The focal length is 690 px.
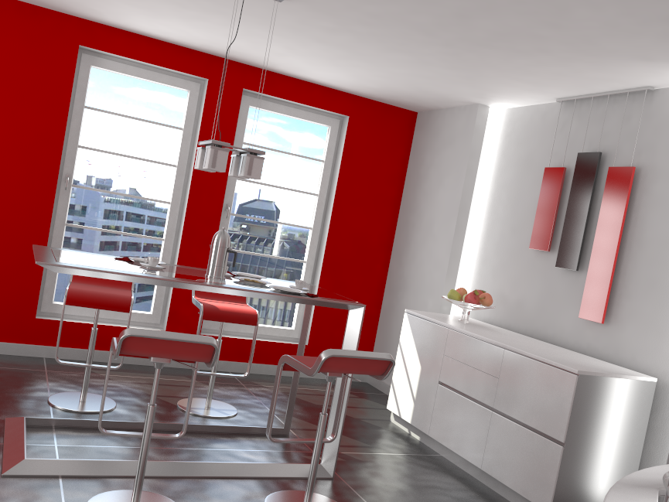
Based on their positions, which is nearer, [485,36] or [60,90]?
[485,36]

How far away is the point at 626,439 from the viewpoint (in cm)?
383

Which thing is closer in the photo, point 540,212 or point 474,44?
point 474,44

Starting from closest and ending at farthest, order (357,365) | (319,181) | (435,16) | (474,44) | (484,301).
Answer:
(357,365), (435,16), (474,44), (484,301), (319,181)

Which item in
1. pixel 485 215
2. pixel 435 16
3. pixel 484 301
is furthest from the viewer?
pixel 485 215

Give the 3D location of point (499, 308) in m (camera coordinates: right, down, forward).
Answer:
(1.28, 0.44, 5.31)

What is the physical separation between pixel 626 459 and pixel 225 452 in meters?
2.29

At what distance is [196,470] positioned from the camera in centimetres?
353

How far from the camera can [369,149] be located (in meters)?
6.30

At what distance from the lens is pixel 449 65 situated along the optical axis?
4626mm

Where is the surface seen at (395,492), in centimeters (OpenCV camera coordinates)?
(34, 135, 380)

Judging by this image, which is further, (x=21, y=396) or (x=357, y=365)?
(x=21, y=396)

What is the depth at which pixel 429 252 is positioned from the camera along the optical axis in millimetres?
5923

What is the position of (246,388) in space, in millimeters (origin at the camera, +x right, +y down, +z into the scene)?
(-707, 1104, 5478)

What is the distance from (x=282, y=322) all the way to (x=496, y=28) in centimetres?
342

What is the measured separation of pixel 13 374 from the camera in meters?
4.71

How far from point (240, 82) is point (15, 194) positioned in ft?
6.49

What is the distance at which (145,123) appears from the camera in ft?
18.3

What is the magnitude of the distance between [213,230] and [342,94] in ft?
5.48

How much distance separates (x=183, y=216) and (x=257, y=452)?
2.35 m

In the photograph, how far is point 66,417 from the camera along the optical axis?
4.05 meters

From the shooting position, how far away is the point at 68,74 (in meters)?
5.19

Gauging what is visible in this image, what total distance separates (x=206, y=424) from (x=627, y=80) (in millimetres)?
3403
